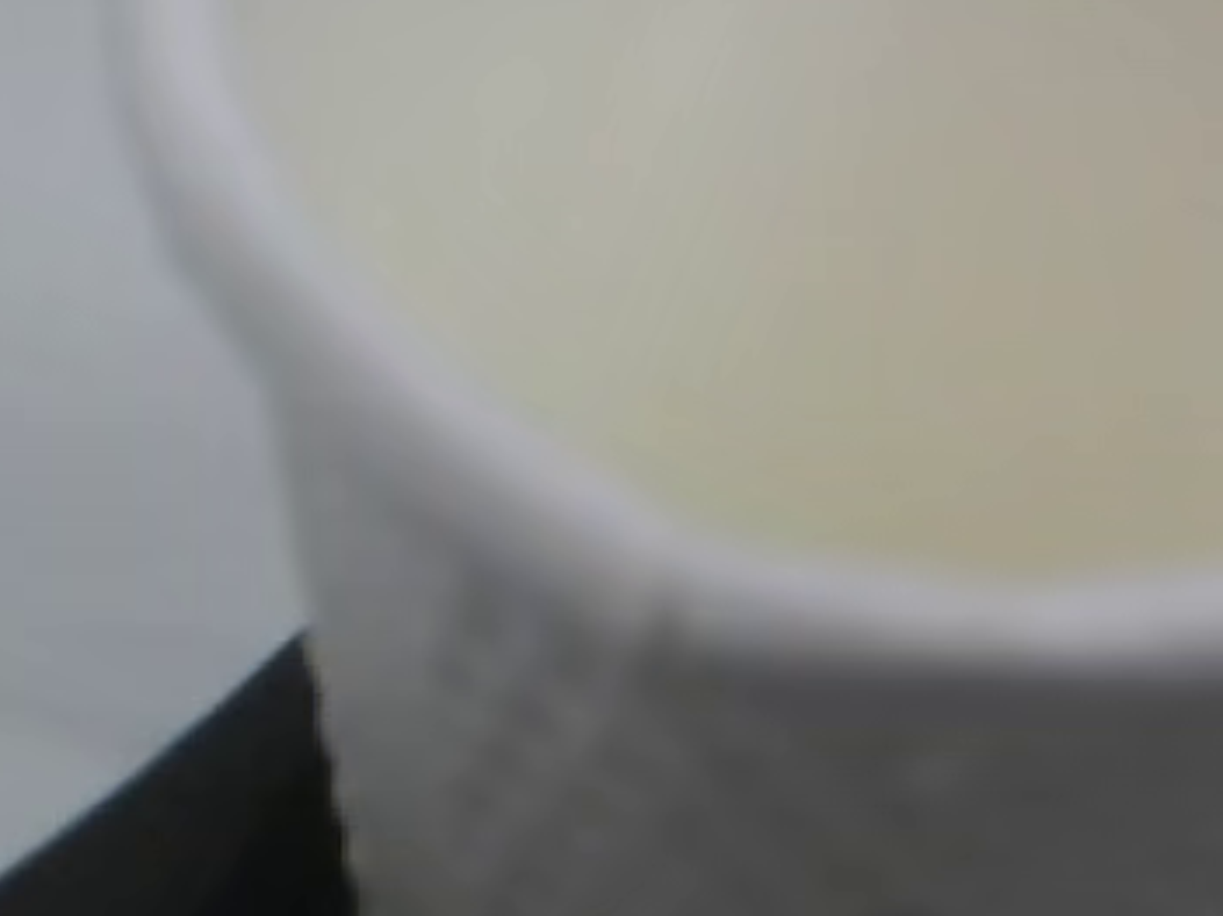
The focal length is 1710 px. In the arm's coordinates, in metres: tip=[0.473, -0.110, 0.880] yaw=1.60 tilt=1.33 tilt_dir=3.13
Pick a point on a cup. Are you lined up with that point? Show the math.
Cup: at (987, 207)
Going straight down, the gripper lands: below the image
Error right in the image: about 0.003 m
Error up in the image: about 0.007 m
Image right, in the arm's axes = (cos(yaw), sin(yaw)) = (cos(1.60), sin(1.60)) = (-0.029, 1.000)
Image up, in the arm's axes = (-sin(yaw), cos(yaw)) = (-1.000, -0.029)
Move = error right * image right + error up * image up = 0.003 * (-0.029, 1.000) + 0.007 * (-1.000, -0.029) = (-0.007, 0.003) m
New position = tip + move = (0.473, -0.110) + (-0.007, 0.003) = (0.466, -0.107) m
Length of the move = sqrt((-0.007)^2 + 0.003^2) = 0.008 m
Lined up (within 0.02 m)? 0.008 < 0.02, so yes
